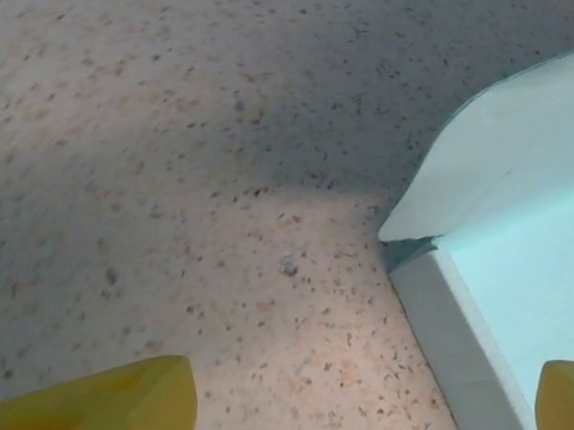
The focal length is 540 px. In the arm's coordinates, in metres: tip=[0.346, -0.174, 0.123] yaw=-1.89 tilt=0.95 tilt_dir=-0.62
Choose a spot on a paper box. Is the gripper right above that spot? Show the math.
Paper box: at (552, 235)
Where the gripper would land: (248, 406)
Error right in the picture: about 0.141 m
Error up in the picture: about 0.080 m
Picture right, in the arm's axes = (cos(yaw), sin(yaw)) = (cos(-1.89), sin(-1.89)) = (-0.314, -0.949)
Picture up, in the arm's axes = (-sin(yaw), cos(yaw)) = (0.949, -0.314)
Move = error right * picture right + error up * picture up = 0.141 * (-0.314, -0.949) + 0.080 * (0.949, -0.314) = (0.032, -0.159) m
Goal = tip + move = (0.346, -0.174) + (0.032, -0.159) = (0.378, -0.333) m
Distance to move = sqrt(0.032^2 + (-0.159)^2) = 0.162 m
Lined up (within 0.02 m)? 0.162 >= 0.02, so no
